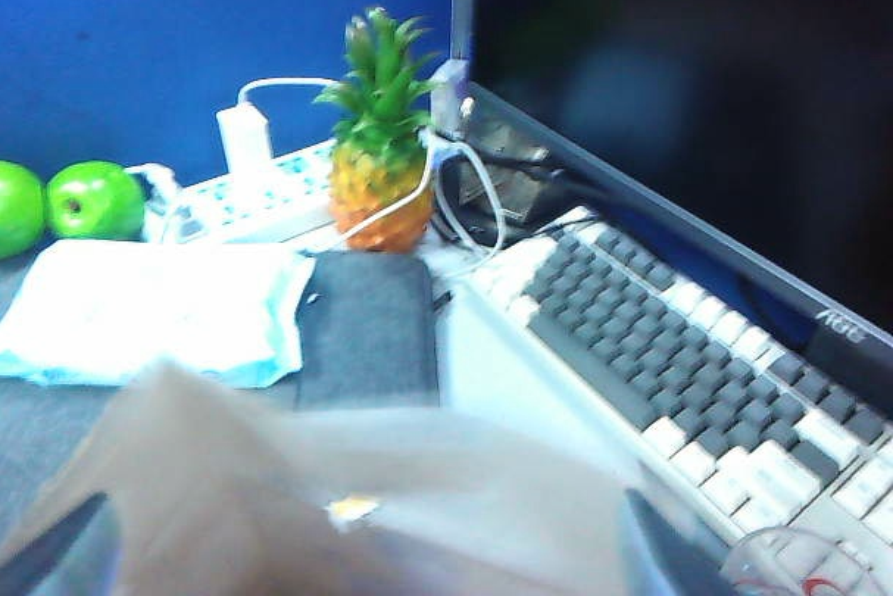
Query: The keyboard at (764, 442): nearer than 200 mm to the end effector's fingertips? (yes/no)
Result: no
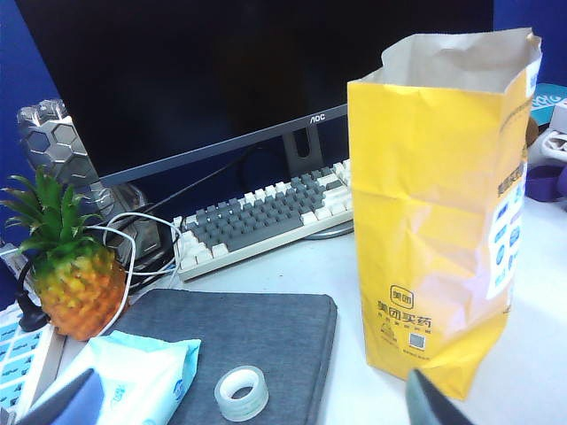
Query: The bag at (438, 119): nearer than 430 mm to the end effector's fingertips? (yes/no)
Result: yes
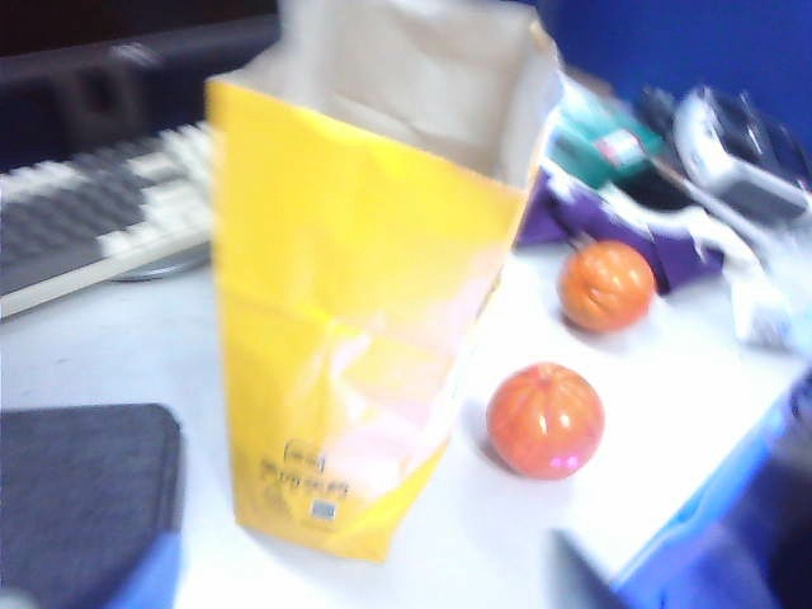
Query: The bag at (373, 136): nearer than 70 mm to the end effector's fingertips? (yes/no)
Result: no
